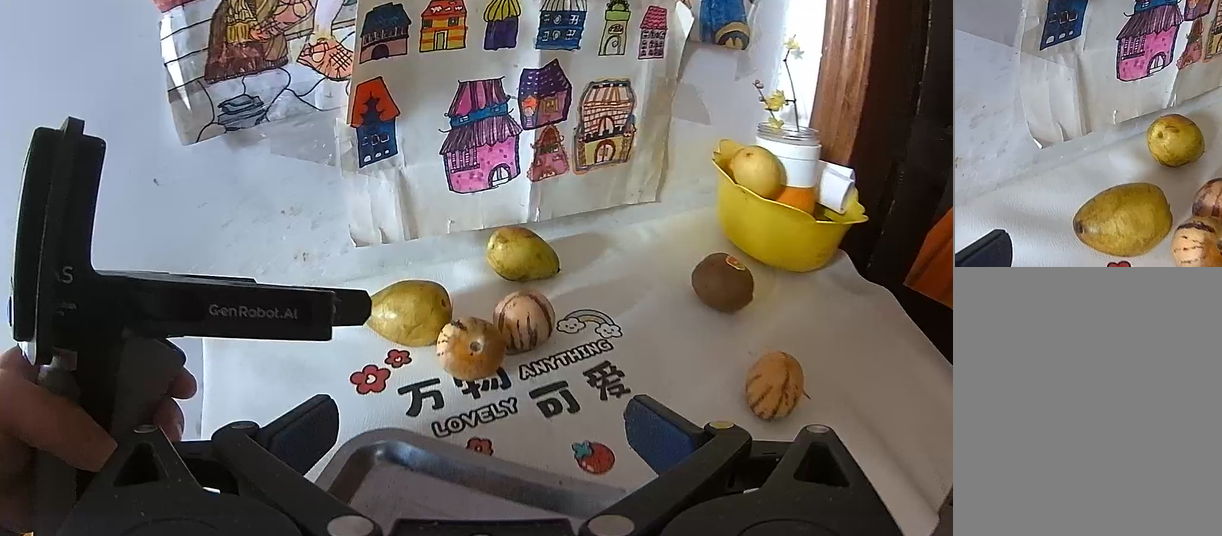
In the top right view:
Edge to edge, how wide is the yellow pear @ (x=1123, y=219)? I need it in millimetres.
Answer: Approx. 69 millimetres.
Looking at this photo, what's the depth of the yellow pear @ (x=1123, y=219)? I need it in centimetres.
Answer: Approx. 24.3 centimetres.
